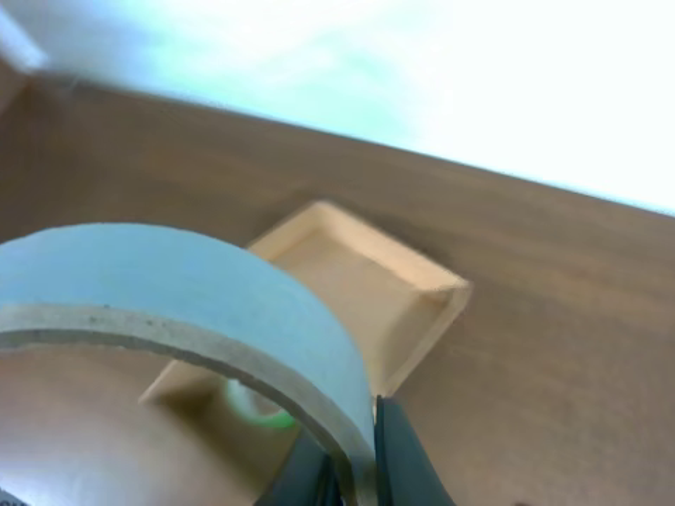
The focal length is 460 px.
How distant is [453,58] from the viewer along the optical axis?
1.527ft

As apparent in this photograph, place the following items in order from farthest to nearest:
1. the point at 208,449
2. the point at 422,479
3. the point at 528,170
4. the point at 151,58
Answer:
the point at 151,58
the point at 528,170
the point at 208,449
the point at 422,479

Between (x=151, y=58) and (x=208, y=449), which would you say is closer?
(x=208, y=449)

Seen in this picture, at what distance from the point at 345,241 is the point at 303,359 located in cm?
47.9

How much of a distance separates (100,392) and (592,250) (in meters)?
0.608

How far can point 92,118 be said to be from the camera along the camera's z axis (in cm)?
80.1

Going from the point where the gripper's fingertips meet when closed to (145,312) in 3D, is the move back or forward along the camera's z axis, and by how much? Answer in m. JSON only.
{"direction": "back", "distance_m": 0.034}

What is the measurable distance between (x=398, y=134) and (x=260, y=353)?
584 millimetres

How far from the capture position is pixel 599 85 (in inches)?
16.39

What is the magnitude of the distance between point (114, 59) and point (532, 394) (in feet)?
2.635

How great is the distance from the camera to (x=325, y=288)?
532mm

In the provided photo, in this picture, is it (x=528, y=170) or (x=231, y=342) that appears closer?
(x=231, y=342)

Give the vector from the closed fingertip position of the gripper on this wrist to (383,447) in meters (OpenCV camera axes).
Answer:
(0.003, -0.005, -0.025)

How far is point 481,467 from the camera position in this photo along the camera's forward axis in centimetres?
43.9

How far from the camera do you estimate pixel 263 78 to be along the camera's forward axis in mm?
638

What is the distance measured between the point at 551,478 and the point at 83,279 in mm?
478

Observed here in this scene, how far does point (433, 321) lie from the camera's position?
1.630 ft

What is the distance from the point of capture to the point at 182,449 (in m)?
0.512

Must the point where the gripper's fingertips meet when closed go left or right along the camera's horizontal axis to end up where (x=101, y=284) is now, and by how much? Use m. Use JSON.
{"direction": "left", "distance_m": 0.037}

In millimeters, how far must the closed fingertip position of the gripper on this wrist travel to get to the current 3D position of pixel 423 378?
416

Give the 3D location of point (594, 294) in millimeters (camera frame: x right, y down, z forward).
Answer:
(284, 46, 489)

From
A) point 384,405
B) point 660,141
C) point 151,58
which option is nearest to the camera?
point 384,405

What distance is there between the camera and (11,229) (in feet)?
2.365

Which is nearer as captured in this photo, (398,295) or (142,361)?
(398,295)

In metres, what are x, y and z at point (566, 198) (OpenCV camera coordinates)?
(0.282, -0.067, 0.547)

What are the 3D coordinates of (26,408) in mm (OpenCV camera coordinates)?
(-382, 191, 576)

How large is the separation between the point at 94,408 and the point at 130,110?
49.4 centimetres
